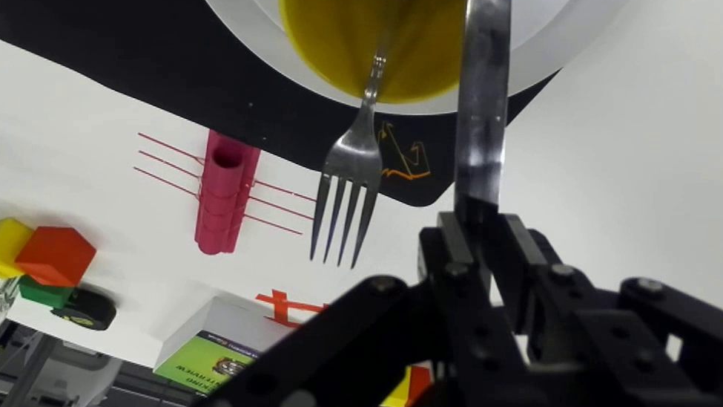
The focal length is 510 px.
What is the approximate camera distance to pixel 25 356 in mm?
1936

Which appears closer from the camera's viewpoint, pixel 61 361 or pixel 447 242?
pixel 447 242

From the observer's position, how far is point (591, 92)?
1.073 feet

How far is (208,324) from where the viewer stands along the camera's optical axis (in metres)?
0.67

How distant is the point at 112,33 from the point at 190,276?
364mm

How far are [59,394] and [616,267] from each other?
6.910ft

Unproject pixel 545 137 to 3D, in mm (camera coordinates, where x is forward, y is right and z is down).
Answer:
(365, 135, -48)

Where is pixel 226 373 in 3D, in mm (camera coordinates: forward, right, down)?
(777, -201, 253)

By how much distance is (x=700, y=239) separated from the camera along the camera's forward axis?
1.391 feet

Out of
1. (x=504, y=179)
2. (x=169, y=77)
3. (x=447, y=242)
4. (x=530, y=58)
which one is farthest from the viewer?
(x=504, y=179)

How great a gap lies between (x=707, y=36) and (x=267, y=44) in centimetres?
25.9

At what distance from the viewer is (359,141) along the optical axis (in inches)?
8.61

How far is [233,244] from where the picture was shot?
0.56m

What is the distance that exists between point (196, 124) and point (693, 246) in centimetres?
43.7

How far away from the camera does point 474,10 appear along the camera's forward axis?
15.4 cm

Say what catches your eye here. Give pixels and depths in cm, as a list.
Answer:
- metal knife (485, 82): 15.6 cm
- fork (356, 156): 21.9 cm

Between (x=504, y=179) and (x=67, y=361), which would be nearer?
(x=504, y=179)

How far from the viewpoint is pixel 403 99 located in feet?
0.71
